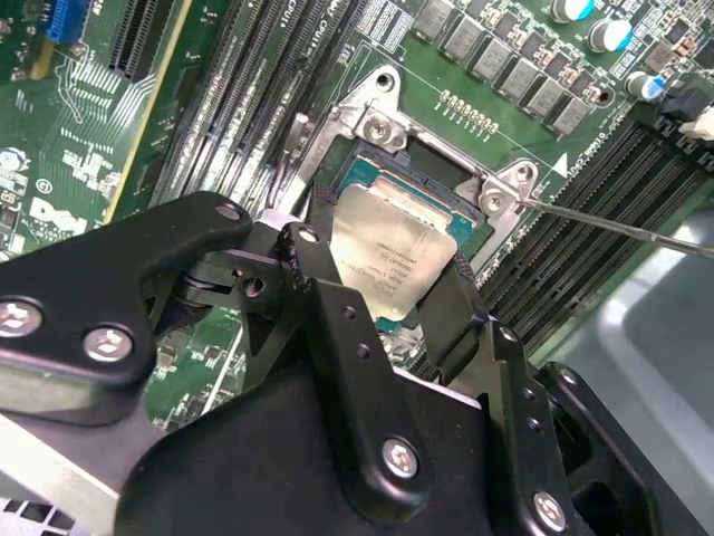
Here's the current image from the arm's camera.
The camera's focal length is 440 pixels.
Please tell me the depth of the spot at pixel (495, 69) as seen from the camera. [meters]
0.129 meters
What's the distance to the spot at pixel (185, 317) from the camera position (meters)?
0.101 meters
Along the viewing direction, how far away is the spot at pixel (291, 388) (meters)?
0.075 meters
I want to know how far the spot at pixel (235, 437) is from the camera. [meters]
0.063 meters
For this image, is the spot at pixel (485, 326) less than 0.26 meters away from the camera? Write 1 for yes and 0 for no.
1
